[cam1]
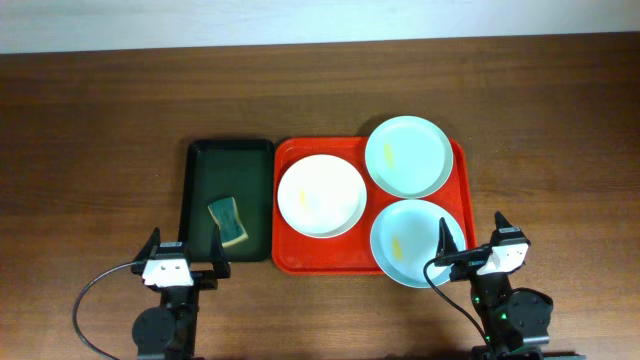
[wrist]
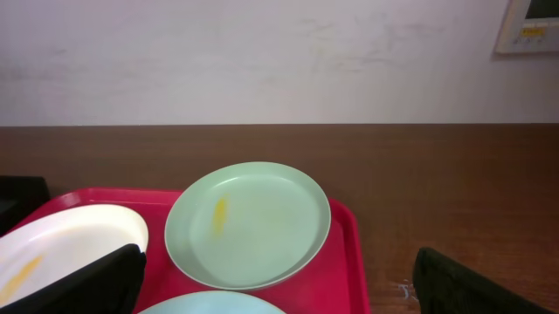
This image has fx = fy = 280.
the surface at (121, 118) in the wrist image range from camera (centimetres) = 67.1
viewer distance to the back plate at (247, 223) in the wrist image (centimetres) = 34.3
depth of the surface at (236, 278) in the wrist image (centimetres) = 28.2
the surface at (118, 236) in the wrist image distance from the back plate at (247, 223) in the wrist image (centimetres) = 15.6
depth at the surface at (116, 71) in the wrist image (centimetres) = 61.5
